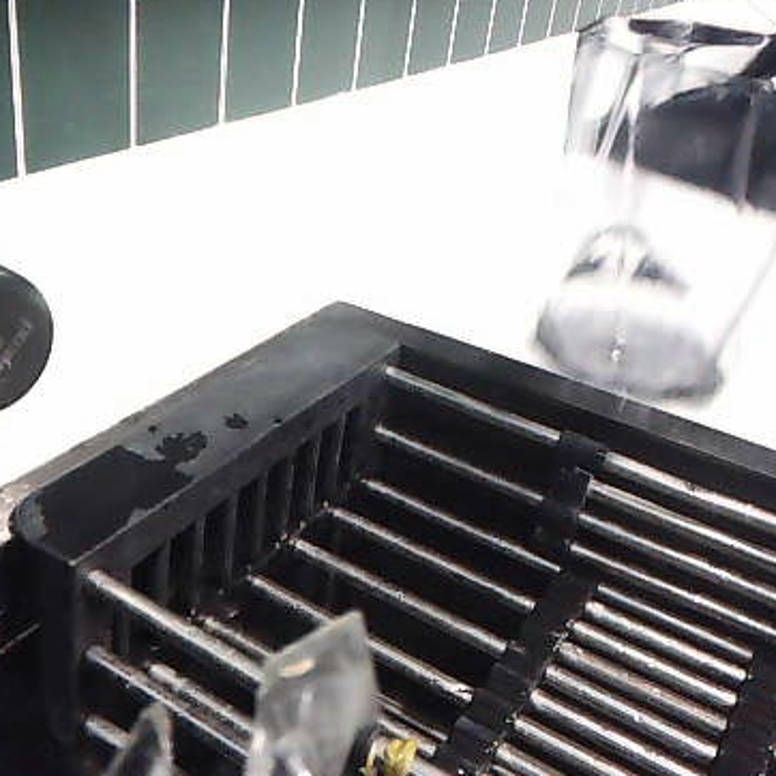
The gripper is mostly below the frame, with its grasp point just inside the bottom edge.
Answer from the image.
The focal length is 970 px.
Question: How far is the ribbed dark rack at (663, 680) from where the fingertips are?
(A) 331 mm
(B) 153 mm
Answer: A

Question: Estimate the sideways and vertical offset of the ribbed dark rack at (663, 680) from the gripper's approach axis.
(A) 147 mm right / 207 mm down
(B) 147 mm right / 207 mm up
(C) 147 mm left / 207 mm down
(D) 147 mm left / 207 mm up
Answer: A

